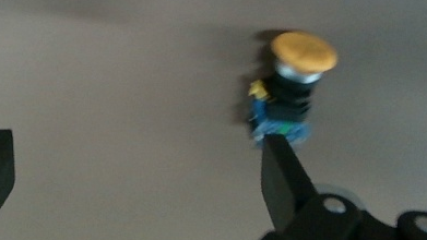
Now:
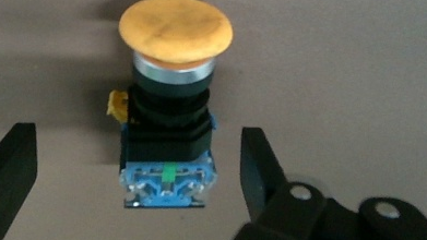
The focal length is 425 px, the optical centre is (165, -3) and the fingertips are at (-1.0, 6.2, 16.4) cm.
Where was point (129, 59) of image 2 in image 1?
[273, 63]
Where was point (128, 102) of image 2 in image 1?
[266, 87]
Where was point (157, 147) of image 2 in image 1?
[280, 114]
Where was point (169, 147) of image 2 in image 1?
[286, 115]
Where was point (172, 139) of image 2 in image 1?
[288, 111]
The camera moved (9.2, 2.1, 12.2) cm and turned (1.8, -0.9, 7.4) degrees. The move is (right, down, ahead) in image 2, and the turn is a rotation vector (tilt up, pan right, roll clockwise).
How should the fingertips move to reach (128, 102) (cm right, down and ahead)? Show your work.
Same point in image 1: (266, 87)
Lens distortion: small
Corrected for the turn = (266, 87) rotated by (-1.8, 0.9, -7.4) degrees = (286, 87)
Parallax in x = 286 − 128 = 158 px
Pixels from centre = 286 − 165 = 121 px
Depth = (focal length × move right − pixels from centre × move ahead) ÷ parallax = (425 × 9.2 − 121 × 12.2) ÷ 158 = (3910 − 1476.2) ÷ 158 = 2433.8 ÷ 158 = 15.4 cm
Right of the camera = (x − centre x) × depth ÷ focal length = (128 − 165) × 15.4 ÷ 425 = -1.3 cm
Down from the camera = (y − centre y) × depth ÷ focal length = (102 − (-3)) × 15.4 ÷ 425 = 3.8 cm
From the fingertips = (right, down, depth) − fingertips = (-1.3, 3.8, 15.4) − (-1.0, 6.2, 16.4) = (-0.3, -2.4, -1.0) cm
Would closing now pinch that exact spot? no
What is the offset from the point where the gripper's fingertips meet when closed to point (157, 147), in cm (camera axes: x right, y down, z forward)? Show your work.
Same point in image 1: (280, 114)
Lens distortion: small
Corrected for the turn = (280, 114) rotated by (-1.8, 0.9, -7.4) degrees = (303, 113)
Parallax in x = 303 − 157 = 146 px
Pixels from centre = 303 − 165 = 138 px
Depth = (focal length × move right − pixels from centre × move ahead) ÷ parallax = (425 × 9.2 − 138 × 12.2) ÷ 146 = (3910 − 1683.6) ÷ 146 = 2226.4 ÷ 146 = 15.2 cm
Right of the camera = (x − centre x) × depth ÷ focal length = (157 − 165) × 15.2 ÷ 425 = -0.3 cm
Down from the camera = (y − centre y) × depth ÷ focal length = (147 − (-3)) × 15.2 ÷ 425 = 5.4 cm
From the fingertips = (right, down, depth) − fingertips = (-0.3, 5.4, 15.2) − (-1.0, 6.2, 16.4) = (0.7, -0.8, -1.2) cm
Would closing now pinch that exact spot? yes
